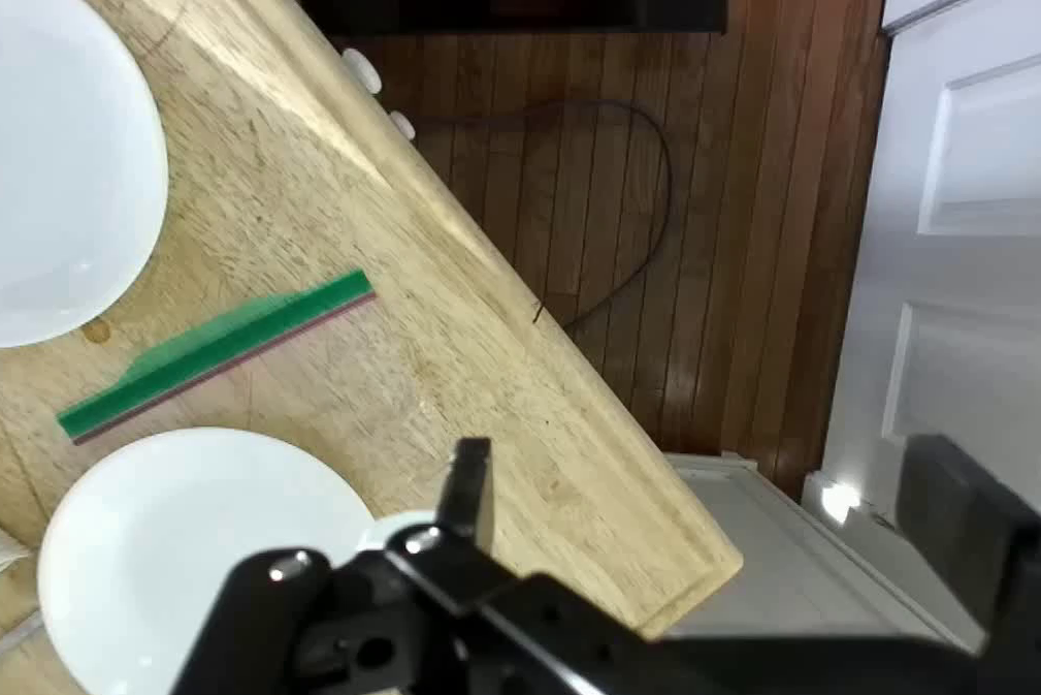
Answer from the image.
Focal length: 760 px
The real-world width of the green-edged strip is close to 2.5cm.
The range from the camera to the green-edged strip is 38.4cm.
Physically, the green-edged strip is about 17.1cm in length.
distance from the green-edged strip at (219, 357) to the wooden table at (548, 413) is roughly 17.1cm
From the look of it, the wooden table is 40.6cm from the camera.
